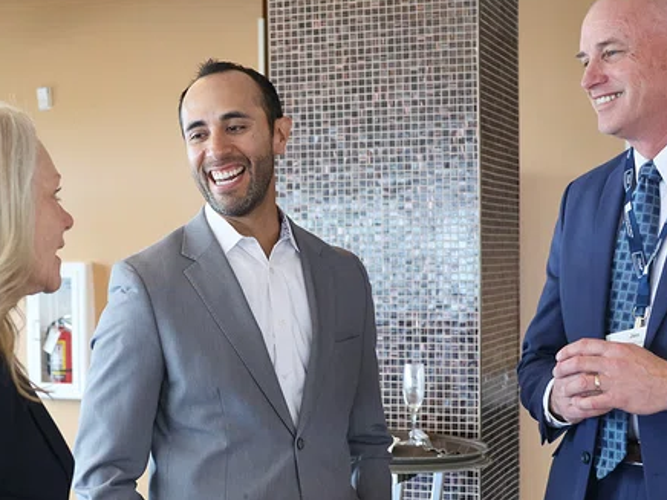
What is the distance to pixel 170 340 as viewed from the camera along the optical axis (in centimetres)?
218

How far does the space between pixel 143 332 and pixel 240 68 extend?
2.33ft

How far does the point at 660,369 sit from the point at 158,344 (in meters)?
0.97

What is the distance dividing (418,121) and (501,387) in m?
1.04

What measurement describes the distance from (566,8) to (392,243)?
8.65 feet

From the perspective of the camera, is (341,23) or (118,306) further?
(341,23)

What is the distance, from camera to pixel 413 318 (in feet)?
12.6

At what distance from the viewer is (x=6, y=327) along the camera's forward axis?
1.63 m

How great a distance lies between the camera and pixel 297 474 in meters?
2.19

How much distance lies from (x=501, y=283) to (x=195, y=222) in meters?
1.98

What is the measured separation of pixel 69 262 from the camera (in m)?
6.91

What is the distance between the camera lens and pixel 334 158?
3.92 metres

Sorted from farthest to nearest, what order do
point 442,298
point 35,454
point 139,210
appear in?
point 139,210 → point 442,298 → point 35,454

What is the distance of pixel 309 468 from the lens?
7.22 feet

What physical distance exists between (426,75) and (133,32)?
352 centimetres

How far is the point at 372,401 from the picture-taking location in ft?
8.28

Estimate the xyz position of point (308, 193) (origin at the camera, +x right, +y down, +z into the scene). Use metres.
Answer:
(-0.09, -0.21, 3.96)

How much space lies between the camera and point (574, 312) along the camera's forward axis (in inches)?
90.6

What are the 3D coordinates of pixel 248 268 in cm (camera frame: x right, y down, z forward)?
(-19, 4, 237)

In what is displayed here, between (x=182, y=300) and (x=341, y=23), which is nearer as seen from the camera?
(x=182, y=300)

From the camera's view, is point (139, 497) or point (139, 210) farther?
point (139, 210)

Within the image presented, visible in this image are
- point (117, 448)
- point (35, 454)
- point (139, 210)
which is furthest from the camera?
point (139, 210)

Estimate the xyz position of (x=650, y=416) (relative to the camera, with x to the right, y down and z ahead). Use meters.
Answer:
(0.61, 0.32, 2.10)
